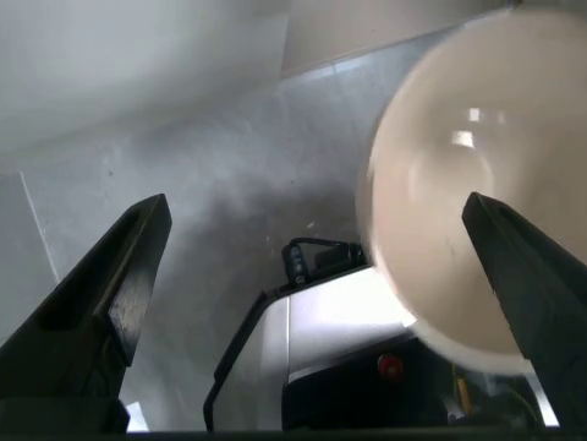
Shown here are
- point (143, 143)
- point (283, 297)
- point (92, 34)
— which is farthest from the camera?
point (143, 143)

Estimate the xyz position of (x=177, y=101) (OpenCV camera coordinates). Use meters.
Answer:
(-0.130, -0.134, 0.441)

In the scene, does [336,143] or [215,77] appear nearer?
[215,77]

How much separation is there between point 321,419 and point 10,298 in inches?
18.14

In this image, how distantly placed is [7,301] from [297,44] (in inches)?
21.48

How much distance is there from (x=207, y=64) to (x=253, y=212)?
34.2cm

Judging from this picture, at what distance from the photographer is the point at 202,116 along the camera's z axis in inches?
26.55

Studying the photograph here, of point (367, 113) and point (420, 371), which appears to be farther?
point (367, 113)

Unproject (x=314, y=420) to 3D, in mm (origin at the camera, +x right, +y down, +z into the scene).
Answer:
(26, 243, 472)

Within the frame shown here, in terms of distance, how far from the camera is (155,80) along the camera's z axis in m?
0.364

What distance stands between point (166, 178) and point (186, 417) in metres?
0.427

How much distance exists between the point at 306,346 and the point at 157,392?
38.1 cm

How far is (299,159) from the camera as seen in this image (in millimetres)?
692

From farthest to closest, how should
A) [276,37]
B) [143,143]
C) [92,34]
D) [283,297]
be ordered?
[143,143]
[283,297]
[276,37]
[92,34]

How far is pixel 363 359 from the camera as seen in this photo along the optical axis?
0.471m

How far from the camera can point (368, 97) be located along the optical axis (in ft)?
2.297

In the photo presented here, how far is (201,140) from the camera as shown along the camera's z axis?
2.214ft

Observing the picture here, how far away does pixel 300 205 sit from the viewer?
69.5cm

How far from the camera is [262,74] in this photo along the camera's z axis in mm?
456

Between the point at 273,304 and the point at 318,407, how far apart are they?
139 millimetres

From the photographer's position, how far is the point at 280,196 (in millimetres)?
691

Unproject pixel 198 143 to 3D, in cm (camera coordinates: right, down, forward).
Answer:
(-16.2, -13.1, 67.4)

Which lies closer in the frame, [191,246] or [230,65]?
[230,65]
